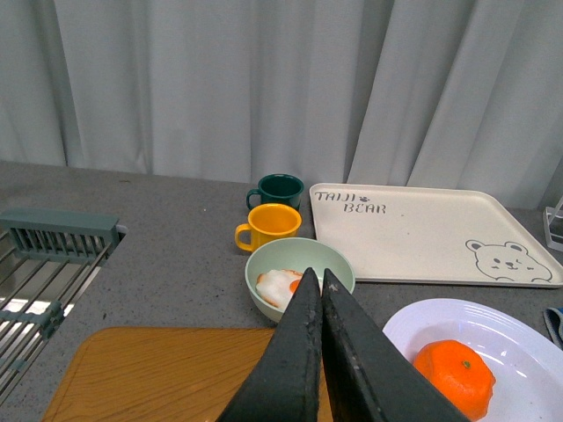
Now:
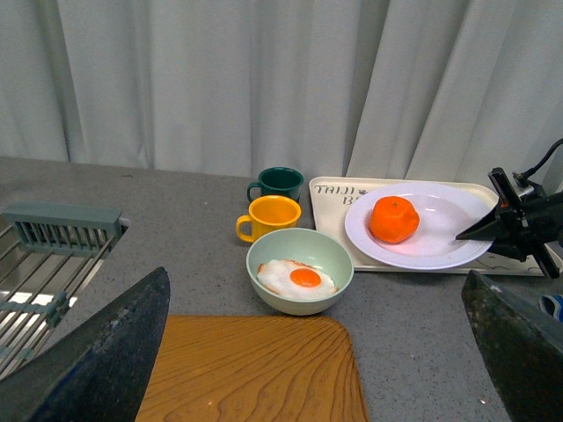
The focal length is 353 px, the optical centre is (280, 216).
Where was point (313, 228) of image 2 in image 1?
[313, 236]
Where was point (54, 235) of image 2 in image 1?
[50, 241]
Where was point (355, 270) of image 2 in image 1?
[357, 280]
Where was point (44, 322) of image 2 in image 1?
[38, 333]
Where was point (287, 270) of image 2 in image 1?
[286, 280]
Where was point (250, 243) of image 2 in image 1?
[249, 253]
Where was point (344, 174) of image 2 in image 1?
[345, 181]
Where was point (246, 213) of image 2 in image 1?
[246, 221]
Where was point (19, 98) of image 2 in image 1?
[16, 102]
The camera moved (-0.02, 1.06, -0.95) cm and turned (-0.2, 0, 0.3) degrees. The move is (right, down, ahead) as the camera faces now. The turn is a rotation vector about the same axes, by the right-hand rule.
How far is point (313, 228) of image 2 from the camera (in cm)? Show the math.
Same point in image 1: (313, 236)
Lens distortion: small
Without the rotation = (313, 236) rotated by (0.2, 0, -0.3) degrees = (313, 235)
Shift in y = 235 - 228 = 7 px, too small to triangulate
Depth ≈ 59.7 cm
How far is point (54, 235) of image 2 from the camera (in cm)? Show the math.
Same point in image 1: (50, 241)
Lens distortion: small
Without the rotation = (50, 241) rotated by (0.2, 0, -0.3) degrees = (50, 241)
Shift in y = 241 - 235 = 6 px, too small to triangulate
Depth ≈ 60.7 cm
